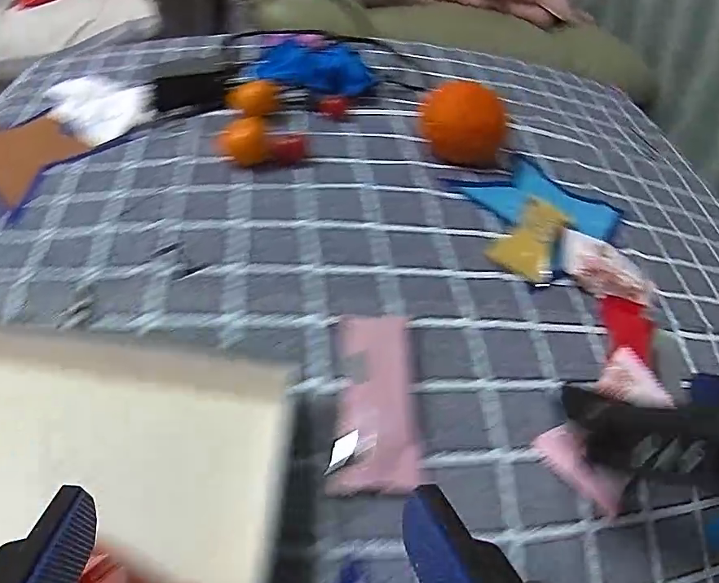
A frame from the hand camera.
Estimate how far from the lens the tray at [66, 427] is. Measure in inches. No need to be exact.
~7 inches
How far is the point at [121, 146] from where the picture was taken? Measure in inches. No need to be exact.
~14 inches
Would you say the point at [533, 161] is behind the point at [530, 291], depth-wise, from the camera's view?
yep
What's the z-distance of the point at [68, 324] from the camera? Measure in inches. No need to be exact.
~9 inches
